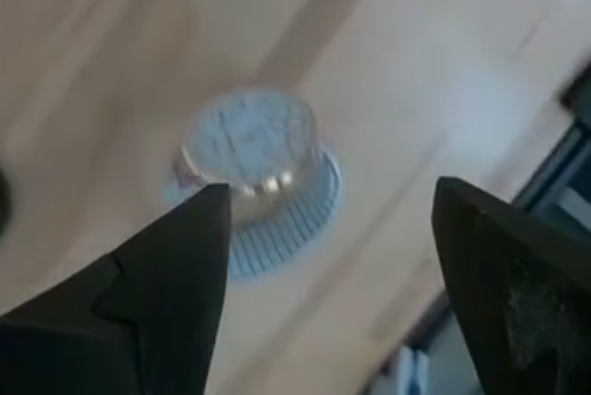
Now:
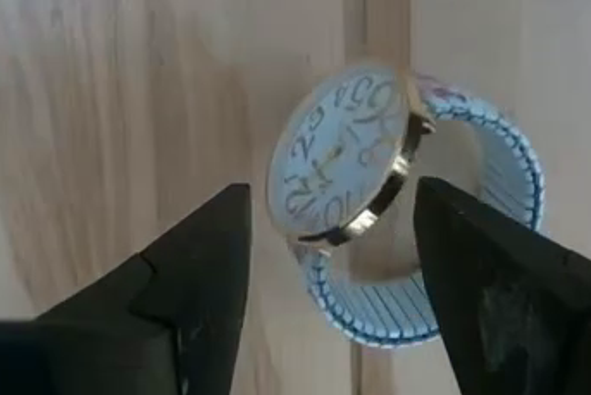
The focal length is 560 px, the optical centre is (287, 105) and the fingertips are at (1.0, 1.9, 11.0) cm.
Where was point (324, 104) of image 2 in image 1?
[248, 102]
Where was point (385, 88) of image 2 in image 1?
[298, 119]
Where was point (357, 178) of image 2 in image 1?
[259, 163]
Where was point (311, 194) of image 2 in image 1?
[218, 152]
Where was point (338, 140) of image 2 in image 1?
[252, 131]
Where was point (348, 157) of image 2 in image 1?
[257, 146]
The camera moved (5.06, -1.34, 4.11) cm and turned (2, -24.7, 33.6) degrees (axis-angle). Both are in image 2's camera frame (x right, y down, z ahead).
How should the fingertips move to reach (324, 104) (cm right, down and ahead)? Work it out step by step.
In image 1: (248, 102)
Lens distortion: small
Corrected for the turn = (248, 102) rotated by (-2, 24.7, -33.6) degrees = (495, 72)
Disparity in x = 495 - 324 = 171 px
Pixels from centre = 495 - 287 = 208 px
Depth = (focal length * move right - pixels from centre * move ahead) / disparity = (560 * 5.06 - 208 * 4.11) / 171 = (2833.6 - 854.88) / 171 = 1978.72 / 171 = 11.6 cm
Right of the camera = (x - centre x) * depth / focal length = (324 - 287) * 11.6 / 560 = 0.8 cm
Down from the camera = (y - centre y) * depth / focal length = (104 - 105) * 11.6 / 560 = 0.0 cm
From the fingertips = (right, down, depth) - fingertips = (0.8, 0.0, 11.6) - (1.0, 1.9, 11.0) = (-0.2, -1.9, 0.6) cm
If I closed now, would that point be between the fingertips? maybe
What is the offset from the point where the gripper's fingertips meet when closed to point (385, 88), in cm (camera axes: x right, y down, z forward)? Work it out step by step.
In image 1: (298, 119)
Lens distortion: small
Corrected for the turn = (298, 119) rotated by (-2, 24.7, -33.6) degrees = (556, 56)
Disparity in x = 556 - 385 = 171 px
Pixels from centre = 556 - 287 = 269 px
Depth = (focal length * move right - pixels from centre * move ahead) / disparity = (560 * 5.06 - 269 * 4.11) / 171 = (2833.6 - 1105.59) / 171 = 1728.01 / 171 = 10.1 cm
Right of the camera = (x - centre x) * depth / focal length = (385 - 287) * 10.1 / 560 = 1.8 cm
Down from the camera = (y - centre y) * depth / focal length = (88 - 105) * 10.1 / 560 = -0.3 cm
From the fingertips = (right, down, depth) - fingertips = (1.8, -0.3, 10.1) - (1.0, 1.9, 11.0) = (0.8, -2.2, -0.9) cm
If I closed now, would that point be between the fingertips? no
